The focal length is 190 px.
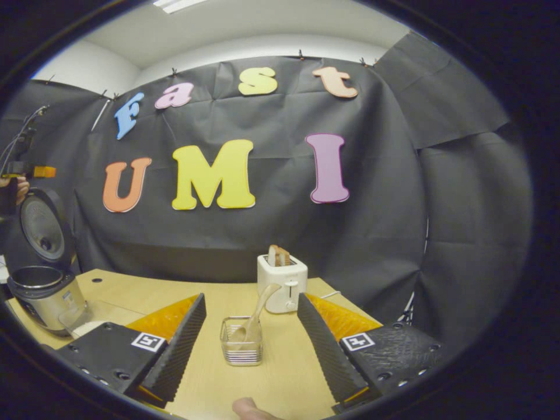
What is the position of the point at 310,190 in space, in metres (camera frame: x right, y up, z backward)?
(0.116, 0.084, -0.710)

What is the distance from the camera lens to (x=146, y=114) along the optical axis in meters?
0.79

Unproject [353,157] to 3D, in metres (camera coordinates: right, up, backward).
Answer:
(0.305, 0.243, -0.716)

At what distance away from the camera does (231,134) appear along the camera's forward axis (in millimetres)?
751

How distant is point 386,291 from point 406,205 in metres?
0.41

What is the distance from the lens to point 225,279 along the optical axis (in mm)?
717

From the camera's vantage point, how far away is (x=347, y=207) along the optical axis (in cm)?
72.4

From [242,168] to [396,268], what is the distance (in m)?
0.77

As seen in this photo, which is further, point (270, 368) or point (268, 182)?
point (268, 182)

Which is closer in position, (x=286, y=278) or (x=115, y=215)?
(x=286, y=278)

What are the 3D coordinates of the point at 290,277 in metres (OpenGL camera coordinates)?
(0.032, -0.197, -0.473)

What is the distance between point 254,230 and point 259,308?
0.41 meters

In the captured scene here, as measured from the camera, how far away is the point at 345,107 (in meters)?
0.72

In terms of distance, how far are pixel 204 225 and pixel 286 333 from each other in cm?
54.2

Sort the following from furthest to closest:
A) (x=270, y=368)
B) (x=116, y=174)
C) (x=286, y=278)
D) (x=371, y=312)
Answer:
(x=116, y=174), (x=371, y=312), (x=286, y=278), (x=270, y=368)

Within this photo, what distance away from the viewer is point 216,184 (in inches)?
28.58

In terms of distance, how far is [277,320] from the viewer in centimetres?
44.0

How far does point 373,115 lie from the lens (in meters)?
0.70

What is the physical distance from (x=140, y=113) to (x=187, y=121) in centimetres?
42.5

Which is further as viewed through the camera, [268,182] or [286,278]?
[268,182]

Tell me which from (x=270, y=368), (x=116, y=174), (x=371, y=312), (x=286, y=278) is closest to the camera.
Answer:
(x=270, y=368)

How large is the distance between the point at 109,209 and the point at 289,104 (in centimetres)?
106.3

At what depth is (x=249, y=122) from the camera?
29.91 inches
